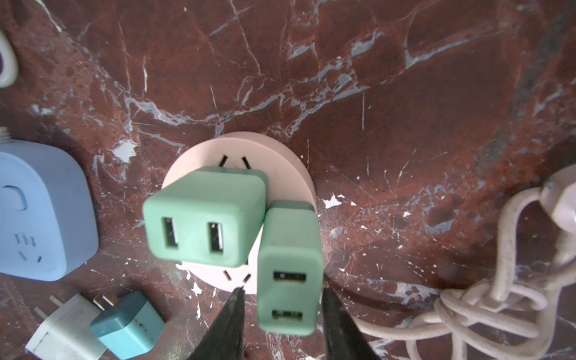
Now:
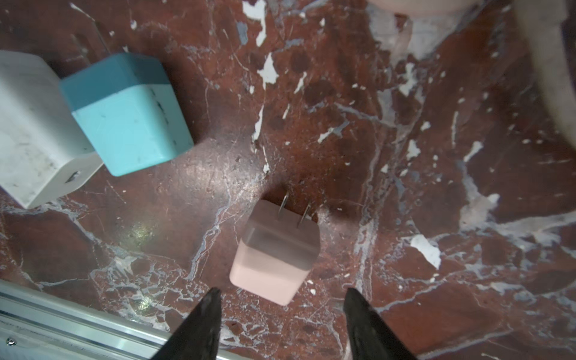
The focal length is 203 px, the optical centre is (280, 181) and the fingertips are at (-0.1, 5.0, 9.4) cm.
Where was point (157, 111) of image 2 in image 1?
[140, 330]
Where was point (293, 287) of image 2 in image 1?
out of view
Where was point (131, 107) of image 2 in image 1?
[126, 334]
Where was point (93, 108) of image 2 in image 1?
[107, 336]
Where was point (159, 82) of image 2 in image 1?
[139, 308]
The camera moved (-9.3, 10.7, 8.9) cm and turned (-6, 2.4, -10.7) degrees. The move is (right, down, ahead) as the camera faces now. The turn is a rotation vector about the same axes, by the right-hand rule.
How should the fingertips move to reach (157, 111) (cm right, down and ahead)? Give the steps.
In image 1: (140, 330)
Lens distortion: small, but non-square pixels can throw off triangulation
Estimated depth ≈ 9.3 cm
Right of the camera ≈ -5.6 cm
Down from the camera ≈ -3.0 cm
Offset = (right, down, depth) − fingertips = (-5.6, -3.0, 9.3) − (-0.1, 5.0, 9.4) = (-5.5, -8.0, -0.1) cm
Between the fingers? no
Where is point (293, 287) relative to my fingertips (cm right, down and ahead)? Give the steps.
In image 1: out of view, so can't triangulate
Estimated depth ≈ 11.3 cm
Right of the camera ≈ 0.7 cm
Down from the camera ≈ 5.5 cm
Offset = (right, down, depth) − fingertips = (0.7, 5.5, 11.3) − (-0.1, 5.0, 9.4) = (0.8, 0.5, 1.9) cm
Between the fingers? maybe
